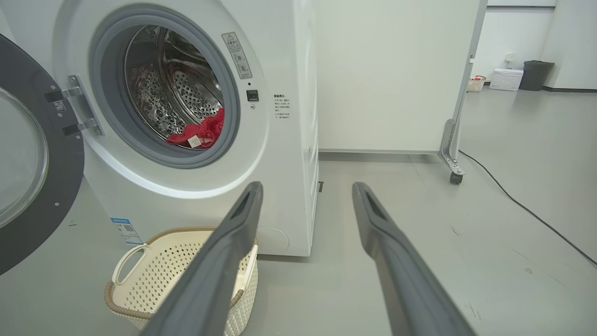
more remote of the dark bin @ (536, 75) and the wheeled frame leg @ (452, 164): the dark bin
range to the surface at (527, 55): 2.27 metres
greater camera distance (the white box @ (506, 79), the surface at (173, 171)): the white box @ (506, 79)
